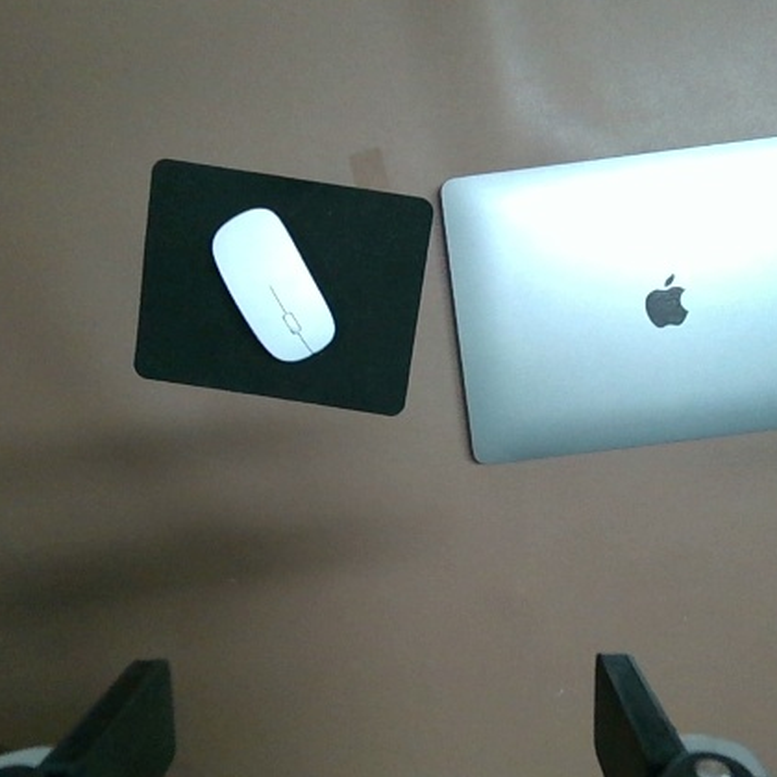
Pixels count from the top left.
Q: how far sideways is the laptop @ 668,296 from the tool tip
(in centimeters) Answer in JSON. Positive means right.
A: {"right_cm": 18.1}
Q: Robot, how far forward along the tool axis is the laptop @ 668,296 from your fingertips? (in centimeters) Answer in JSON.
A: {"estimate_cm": 36.9}
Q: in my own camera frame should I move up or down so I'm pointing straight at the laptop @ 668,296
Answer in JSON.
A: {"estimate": "up"}
